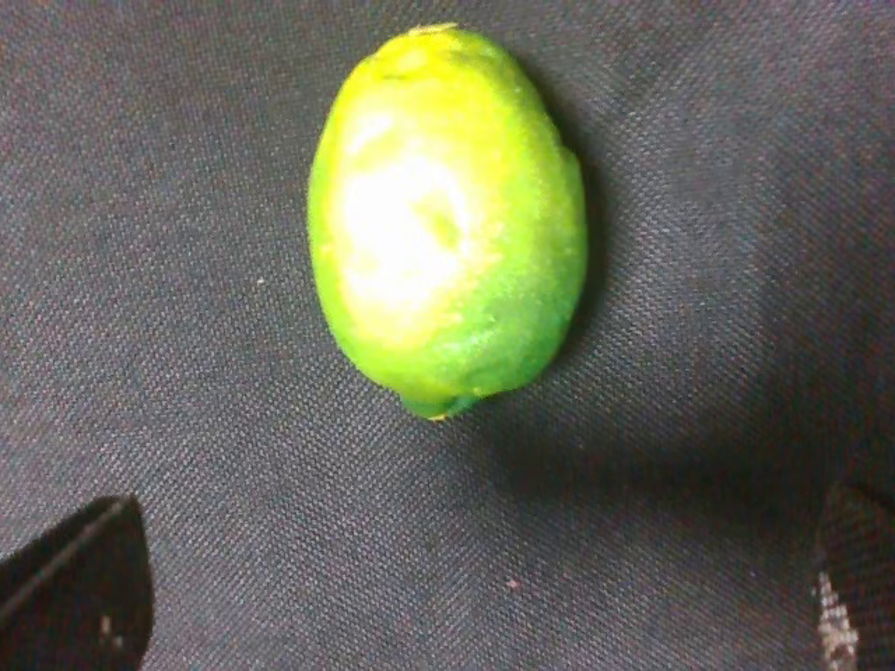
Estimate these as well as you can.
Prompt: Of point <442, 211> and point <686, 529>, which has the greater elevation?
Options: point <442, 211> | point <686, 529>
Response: point <442, 211>

